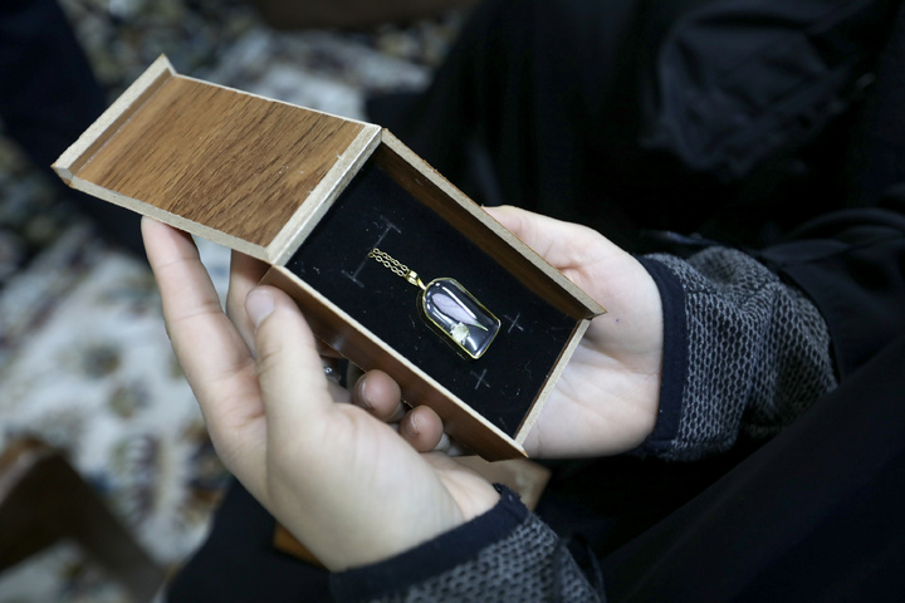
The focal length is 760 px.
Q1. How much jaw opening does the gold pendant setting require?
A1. ~1.8 centimeters

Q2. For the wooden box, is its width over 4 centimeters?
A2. Yes

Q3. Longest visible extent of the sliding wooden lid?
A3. ~9.8 centimeters

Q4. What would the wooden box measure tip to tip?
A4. ~18.2 centimeters

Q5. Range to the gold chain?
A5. ~26.8 centimeters

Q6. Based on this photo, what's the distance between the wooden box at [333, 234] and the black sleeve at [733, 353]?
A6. ~15.3 centimeters

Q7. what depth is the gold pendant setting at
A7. ~26.6 centimeters

